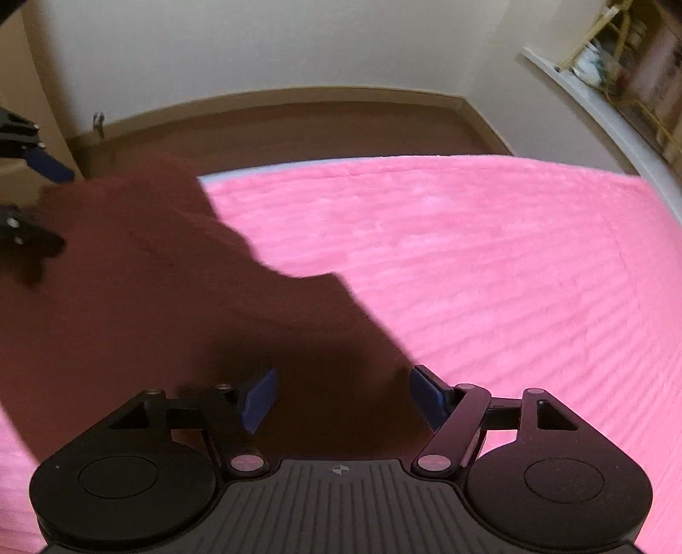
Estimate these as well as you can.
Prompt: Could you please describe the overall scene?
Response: A dark brown cloth lies on a bright pink covering with a ridged texture, and a black gripper appears in the foreground. Further black mechanical parts are visible at the left edge. Pale walls stand in the background, with a white ledge holding some items at the upper right.

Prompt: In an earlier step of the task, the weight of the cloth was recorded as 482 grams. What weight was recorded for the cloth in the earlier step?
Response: The recorded weight of the cloth was 482 grams.

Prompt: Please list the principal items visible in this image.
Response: Pink covering, brown cloth, black gripper, shelf, walls

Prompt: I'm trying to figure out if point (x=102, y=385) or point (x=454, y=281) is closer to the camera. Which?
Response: Point (x=102, y=385) is the nearer one.

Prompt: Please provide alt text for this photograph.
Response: A black robotic gripper is positioned over a dark brown cloth lying on a bright pink ridged surface.

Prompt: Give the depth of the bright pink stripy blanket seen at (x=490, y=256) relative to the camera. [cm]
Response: It's about 21.1 centimetres away.

